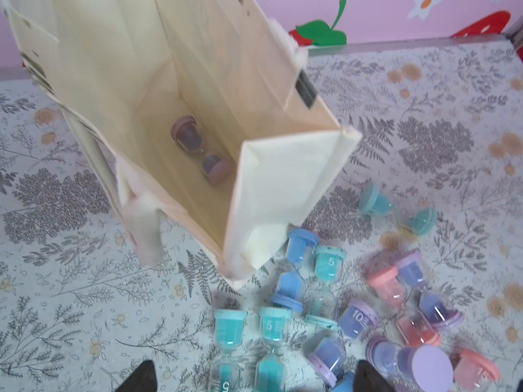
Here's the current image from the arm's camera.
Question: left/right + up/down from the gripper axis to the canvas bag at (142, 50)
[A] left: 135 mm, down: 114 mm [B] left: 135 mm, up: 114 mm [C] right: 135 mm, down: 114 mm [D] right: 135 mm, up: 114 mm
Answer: [B]

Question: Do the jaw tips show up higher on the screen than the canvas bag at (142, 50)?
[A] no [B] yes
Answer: [A]

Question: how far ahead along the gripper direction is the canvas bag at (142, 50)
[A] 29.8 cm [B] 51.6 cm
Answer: [A]

